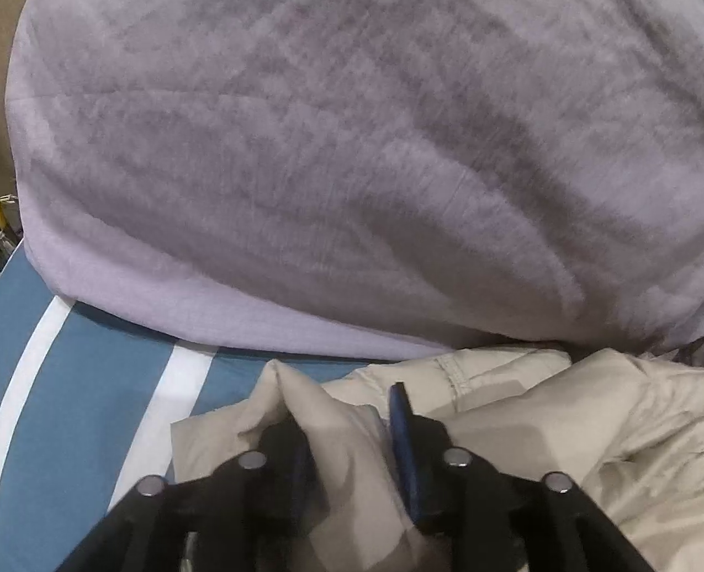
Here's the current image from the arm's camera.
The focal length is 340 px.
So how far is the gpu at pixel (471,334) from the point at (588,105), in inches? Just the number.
Not in the image
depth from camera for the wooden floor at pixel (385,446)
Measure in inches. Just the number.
Wooden floor not found
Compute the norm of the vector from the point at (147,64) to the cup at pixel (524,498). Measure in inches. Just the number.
Not visible
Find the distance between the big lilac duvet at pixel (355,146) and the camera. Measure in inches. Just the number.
4.4
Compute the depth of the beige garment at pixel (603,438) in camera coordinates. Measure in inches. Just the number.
4.1
